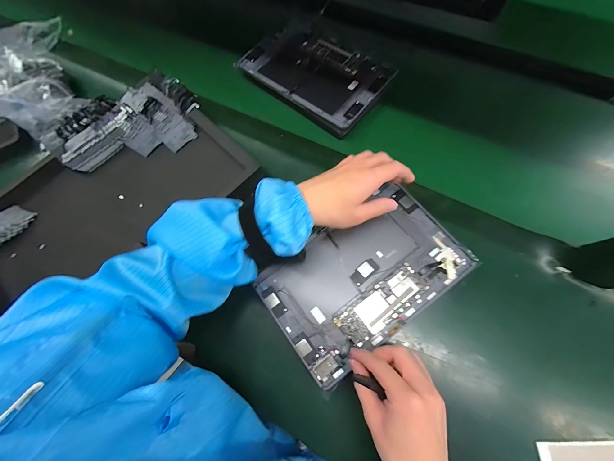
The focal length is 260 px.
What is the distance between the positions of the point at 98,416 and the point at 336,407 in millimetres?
273

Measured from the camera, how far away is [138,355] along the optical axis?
23.3 centimetres

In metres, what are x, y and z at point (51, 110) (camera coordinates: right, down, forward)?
(-0.443, -0.208, 0.447)

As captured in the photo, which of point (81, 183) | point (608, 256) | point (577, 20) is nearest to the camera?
point (608, 256)

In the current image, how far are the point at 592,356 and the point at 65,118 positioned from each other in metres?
0.854

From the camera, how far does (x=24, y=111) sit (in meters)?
0.446

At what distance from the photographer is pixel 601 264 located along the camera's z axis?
0.308 metres

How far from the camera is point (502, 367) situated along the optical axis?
328 millimetres

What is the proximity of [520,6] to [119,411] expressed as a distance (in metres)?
0.909

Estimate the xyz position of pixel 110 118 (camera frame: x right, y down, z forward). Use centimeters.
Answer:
(-33.6, -19.2, 44.3)

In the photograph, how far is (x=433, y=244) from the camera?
1.155 ft

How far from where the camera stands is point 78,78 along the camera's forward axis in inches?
21.32

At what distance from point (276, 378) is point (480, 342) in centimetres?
28.1

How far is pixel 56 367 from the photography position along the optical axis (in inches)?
7.23

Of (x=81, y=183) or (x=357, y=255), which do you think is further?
(x=81, y=183)

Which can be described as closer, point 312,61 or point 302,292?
point 302,292

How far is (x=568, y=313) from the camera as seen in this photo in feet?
1.107

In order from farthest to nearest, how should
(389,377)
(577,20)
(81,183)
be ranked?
(577,20) → (81,183) → (389,377)

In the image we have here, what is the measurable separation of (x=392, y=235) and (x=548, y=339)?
0.234 meters

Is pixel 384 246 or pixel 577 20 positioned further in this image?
pixel 577 20

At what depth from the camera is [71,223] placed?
17.42 inches

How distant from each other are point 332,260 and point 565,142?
59.6 centimetres

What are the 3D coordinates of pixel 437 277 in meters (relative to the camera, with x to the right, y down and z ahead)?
(0.171, 0.062, 0.337)
